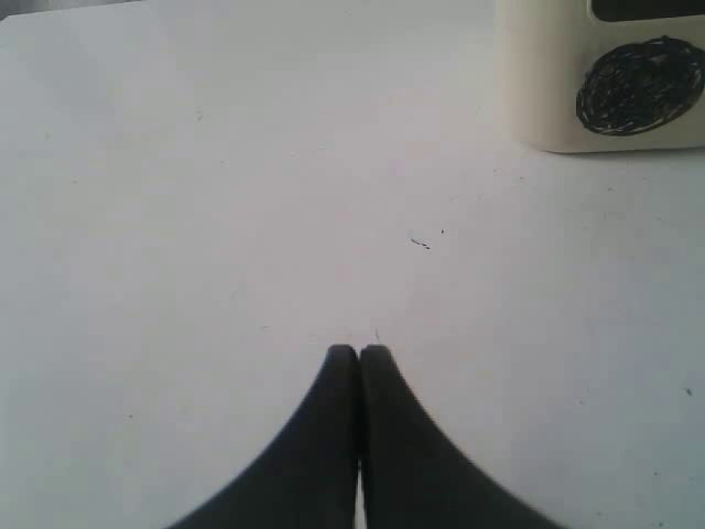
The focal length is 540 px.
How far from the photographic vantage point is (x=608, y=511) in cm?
20.4

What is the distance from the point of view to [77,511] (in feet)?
0.760

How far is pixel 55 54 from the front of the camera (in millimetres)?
565

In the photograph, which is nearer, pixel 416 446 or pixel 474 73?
pixel 416 446

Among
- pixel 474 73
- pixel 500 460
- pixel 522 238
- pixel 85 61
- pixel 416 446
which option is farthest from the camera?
pixel 85 61

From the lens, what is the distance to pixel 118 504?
23.2 cm

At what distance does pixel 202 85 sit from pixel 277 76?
68 millimetres

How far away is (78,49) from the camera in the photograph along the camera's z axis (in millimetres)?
567

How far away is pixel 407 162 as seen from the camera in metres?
0.380

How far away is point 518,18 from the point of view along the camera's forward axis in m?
0.300

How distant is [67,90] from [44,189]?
0.142 m

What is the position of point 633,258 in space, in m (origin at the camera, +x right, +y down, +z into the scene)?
(0.152, 0.010, 0.294)

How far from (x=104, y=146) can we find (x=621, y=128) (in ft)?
1.248

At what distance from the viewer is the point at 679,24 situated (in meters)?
0.281

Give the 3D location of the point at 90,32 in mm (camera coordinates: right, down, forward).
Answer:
(-281, -224, 592)

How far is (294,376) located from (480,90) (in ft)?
0.899

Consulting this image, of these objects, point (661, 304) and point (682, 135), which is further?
point (682, 135)

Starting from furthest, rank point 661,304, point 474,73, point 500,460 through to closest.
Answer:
point 474,73 → point 661,304 → point 500,460

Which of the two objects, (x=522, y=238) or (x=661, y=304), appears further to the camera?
(x=522, y=238)

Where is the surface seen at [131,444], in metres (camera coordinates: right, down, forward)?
(-0.101, 0.094, 0.252)

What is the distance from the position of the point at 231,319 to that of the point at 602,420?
0.616 feet

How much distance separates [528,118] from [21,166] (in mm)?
387

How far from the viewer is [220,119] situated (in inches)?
17.53
